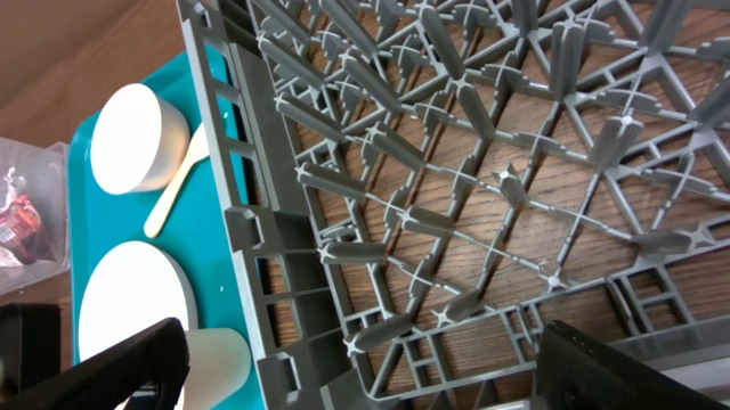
<question>Forward gap along the tool axis between gripper tips and the white bowl seen at (140, 138) (inches)?</question>
<answer>11.7 inches</answer>
<question>Camera view: the white bowl seen at (140, 138) left or right of the gripper?</question>
<answer>left</answer>
